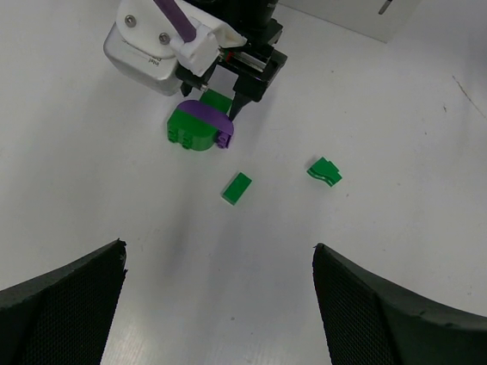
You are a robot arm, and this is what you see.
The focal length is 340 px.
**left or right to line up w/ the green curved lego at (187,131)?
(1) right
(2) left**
(2) left

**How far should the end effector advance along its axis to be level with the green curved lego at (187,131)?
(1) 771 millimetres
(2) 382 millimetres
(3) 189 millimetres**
(3) 189 millimetres

